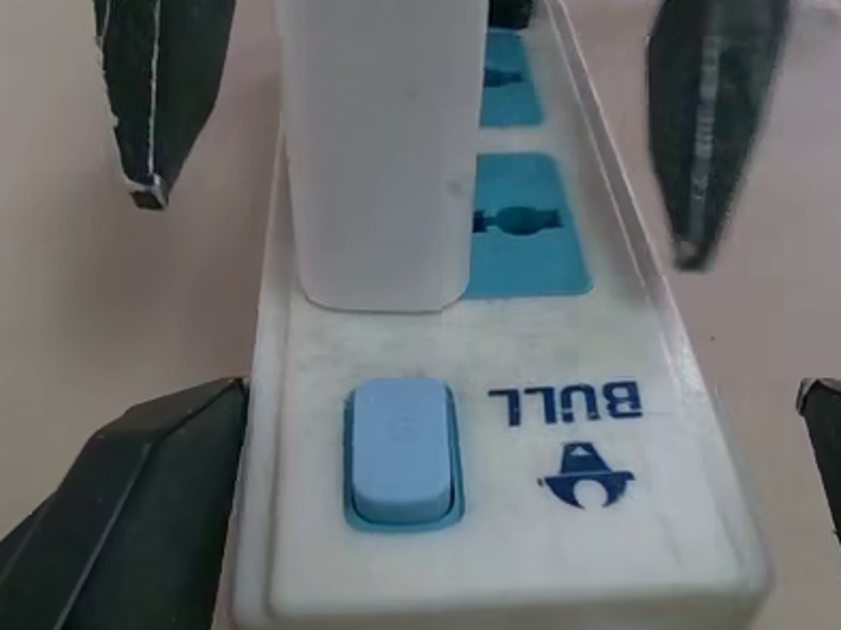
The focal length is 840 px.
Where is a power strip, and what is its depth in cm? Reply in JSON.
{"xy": [600, 552], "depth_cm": 9.1}
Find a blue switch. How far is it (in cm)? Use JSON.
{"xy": [402, 419], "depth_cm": 9.9}
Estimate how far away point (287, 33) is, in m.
0.091
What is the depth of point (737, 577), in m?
0.089
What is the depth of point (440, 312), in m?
0.115
